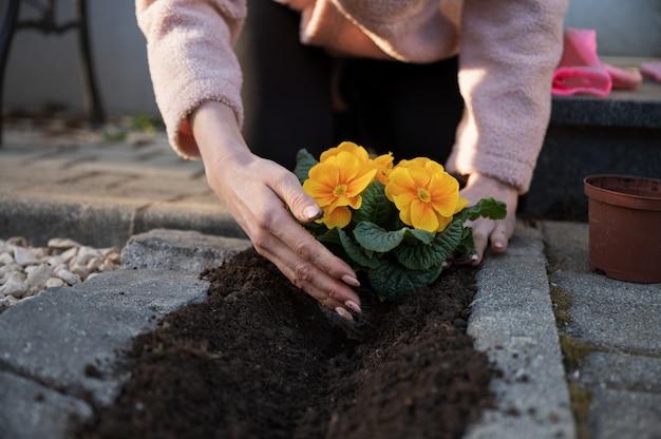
From the viewpoint of this photo, the primrose plant is 0.906 meters away.
